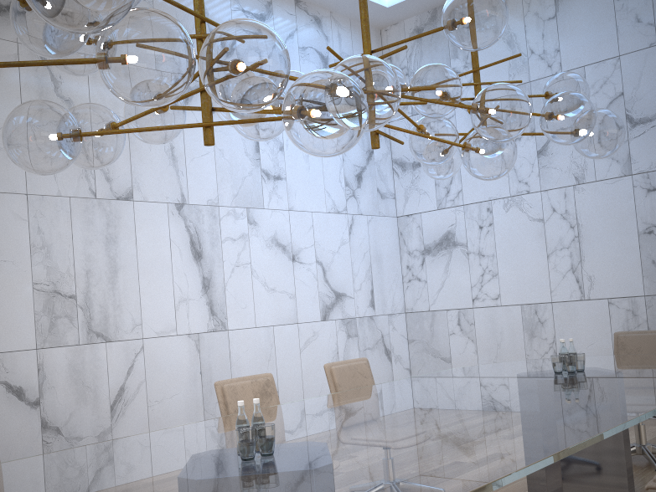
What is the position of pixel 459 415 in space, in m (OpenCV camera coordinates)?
(0.61, 0.79, 3.45)

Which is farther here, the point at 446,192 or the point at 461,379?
the point at 446,192

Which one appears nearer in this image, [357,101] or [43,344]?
[357,101]

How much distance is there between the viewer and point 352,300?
8830mm

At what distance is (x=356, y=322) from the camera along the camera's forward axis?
8.85 metres

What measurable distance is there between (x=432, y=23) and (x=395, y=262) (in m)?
3.02

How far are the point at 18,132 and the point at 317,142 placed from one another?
44.5 inches

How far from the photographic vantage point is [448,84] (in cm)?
381

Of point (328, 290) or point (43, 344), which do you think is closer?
point (43, 344)

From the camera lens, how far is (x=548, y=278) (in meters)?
8.31

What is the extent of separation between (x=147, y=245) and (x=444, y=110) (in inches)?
147

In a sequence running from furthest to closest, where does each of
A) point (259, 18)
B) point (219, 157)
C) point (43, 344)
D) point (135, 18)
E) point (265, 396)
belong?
point (259, 18)
point (219, 157)
point (43, 344)
point (265, 396)
point (135, 18)

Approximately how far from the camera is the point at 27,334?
5.82 m

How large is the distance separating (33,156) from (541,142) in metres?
6.71

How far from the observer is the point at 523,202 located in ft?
28.0

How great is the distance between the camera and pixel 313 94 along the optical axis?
231cm

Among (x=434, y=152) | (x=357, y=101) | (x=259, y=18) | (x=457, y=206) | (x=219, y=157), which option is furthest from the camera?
(x=457, y=206)

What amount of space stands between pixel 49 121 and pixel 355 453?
1.65m

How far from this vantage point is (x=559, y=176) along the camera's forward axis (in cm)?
824

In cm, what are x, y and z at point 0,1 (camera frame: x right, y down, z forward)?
(-264, -197, 601)

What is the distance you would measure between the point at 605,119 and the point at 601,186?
4.10 m

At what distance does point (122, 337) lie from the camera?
6.46m

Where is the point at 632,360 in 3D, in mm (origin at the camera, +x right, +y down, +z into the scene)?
(2188, 824, 5360)
